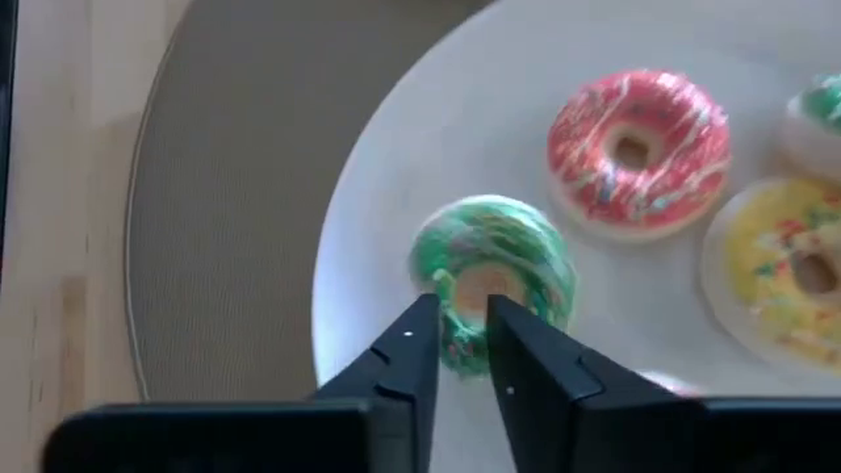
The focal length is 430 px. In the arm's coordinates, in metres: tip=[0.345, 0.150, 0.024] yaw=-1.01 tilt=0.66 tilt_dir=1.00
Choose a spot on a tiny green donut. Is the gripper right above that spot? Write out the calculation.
Tiny green donut: at (493, 268)
Where the gripper would land: (473, 310)
Error right in the image ≈ 0.007 m
Error up in the image ≈ 0.011 m
Image right, in the arm's axes = (cos(yaw), sin(yaw)) = (cos(-1.01), sin(-1.01)) = (0.532, -0.847)
Image up, in the arm's axes = (-sin(yaw), cos(yaw)) = (0.847, 0.532)
Move = error right × image right + error up × image up = 0.007 × (0.532, -0.847) + 0.011 × (0.847, 0.532) = (0.013, 0.000) m
New position = tip + move = (0.345, 0.150) + (0.013, 0.000) = (0.358, 0.150) m
Length of the move = √(0.013² + 0.000²) = 0.013 m
Lined up (within 0.02 m)? 0.013 < 0.02, so yes
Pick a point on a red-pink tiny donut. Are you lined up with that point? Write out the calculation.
Red-pink tiny donut: at (636, 132)
Where the gripper would land: (473, 310)
Error right in the image ≈ 0.046 m
Error up in the image ≈ 0.048 m
Image right, in the arm's axes = (cos(yaw), sin(yaw)) = (cos(-1.01), sin(-1.01)) = (0.532, -0.847)
Image up, in the arm's axes = (-sin(yaw), cos(yaw)) = (0.847, 0.532)
Move = error right × image right + error up × image up = 0.046 × (0.532, -0.847) + 0.048 × (0.847, 0.532) = (0.065, -0.013) m
New position = tip + move = (0.345, 0.150) + (0.065, -0.013) = (0.410, 0.137) m
Length of the move = √(0.065² + (-0.013)²) = 0.066 m
Lined up (within 0.02 m)? 0.066 ≥ 0.02, so no
